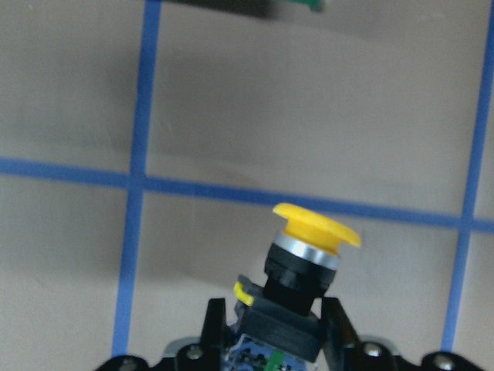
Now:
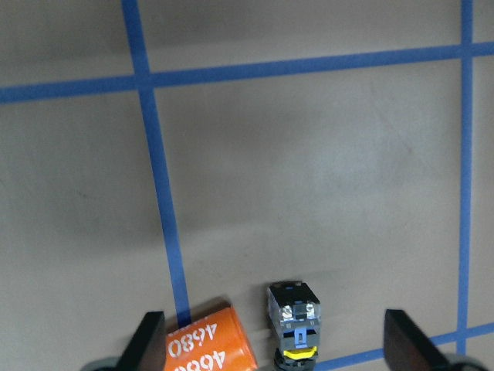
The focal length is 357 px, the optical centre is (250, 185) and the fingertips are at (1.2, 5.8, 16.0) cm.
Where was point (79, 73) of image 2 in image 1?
[75, 160]
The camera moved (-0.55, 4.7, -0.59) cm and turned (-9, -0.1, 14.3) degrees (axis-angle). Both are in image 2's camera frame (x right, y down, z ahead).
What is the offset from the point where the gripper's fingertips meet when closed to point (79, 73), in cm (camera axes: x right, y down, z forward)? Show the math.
Same point in image 1: (75, 160)
Lens distortion: small
Without the rotation = (75, 160) rotated by (9, 0.1, -14.3) degrees = (66, 148)
Shift in y = 148 - 73 = 75 px
Pixels from centre = 148 - 185 = -37 px
Depth = (focal length · move down - pixels from centre · move ahead) / shift = (357 · 4.7 - (-37) · (-0.59)) / 75 = (1677.9 - 21.83) / 75 = 1656.07 / 75 = 22.1 cm
Right of the camera = (x - centre x) · depth / focal length = (79 - 250) · 22.1 / 357 = -10.6 cm
Down from the camera = (y - centre y) · depth / focal length = (73 - 185) · 22.1 / 357 = -6.9 cm
Offset = (right, down, depth) - fingertips = (-10.6, -6.9, 22.1) - (1.2, 5.8, 16.0) = (-11.8, -12.7, 6.1) cm
Between the fingers? no
